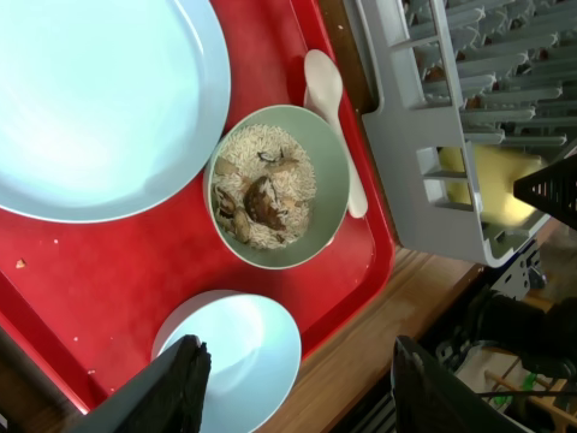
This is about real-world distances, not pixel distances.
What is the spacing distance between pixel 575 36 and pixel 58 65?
1.998 feet

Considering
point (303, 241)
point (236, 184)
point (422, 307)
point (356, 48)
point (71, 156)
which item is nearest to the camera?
point (71, 156)

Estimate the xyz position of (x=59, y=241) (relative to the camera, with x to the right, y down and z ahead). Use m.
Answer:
(-0.150, 0.016, 0.258)

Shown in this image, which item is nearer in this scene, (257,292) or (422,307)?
(257,292)

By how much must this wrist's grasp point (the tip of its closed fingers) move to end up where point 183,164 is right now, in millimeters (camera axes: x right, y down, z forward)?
(-77, -71, 185)

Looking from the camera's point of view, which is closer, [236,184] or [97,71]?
[97,71]

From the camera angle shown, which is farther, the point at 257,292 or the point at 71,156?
the point at 257,292

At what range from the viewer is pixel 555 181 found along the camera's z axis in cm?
28.9

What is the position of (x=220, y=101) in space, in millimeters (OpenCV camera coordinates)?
(-48, -82, 281)

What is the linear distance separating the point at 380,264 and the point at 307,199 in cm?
12.7

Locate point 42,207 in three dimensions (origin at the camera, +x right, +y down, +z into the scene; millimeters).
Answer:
(-150, -5, 240)

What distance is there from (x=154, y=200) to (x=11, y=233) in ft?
0.284

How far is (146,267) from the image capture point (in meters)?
0.290

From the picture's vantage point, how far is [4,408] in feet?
0.847

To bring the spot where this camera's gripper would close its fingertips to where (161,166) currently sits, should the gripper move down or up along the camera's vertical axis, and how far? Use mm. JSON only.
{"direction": "up", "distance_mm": 69}

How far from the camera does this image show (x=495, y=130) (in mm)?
350

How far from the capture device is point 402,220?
409 mm

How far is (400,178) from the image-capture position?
37.6 centimetres

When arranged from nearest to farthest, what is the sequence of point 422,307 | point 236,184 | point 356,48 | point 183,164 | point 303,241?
point 183,164 < point 236,184 < point 303,241 < point 356,48 < point 422,307

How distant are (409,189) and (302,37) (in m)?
0.170

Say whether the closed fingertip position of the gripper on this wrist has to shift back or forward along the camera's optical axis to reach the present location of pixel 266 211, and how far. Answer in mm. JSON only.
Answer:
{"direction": "forward", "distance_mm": 206}

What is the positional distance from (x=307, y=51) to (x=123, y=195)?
0.617ft

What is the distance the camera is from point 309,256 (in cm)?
30.8

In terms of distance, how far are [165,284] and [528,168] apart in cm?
33.5

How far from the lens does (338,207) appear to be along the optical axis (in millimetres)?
320

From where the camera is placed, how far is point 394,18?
0.293 meters

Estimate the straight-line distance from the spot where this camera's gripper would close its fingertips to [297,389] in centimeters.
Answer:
32.4
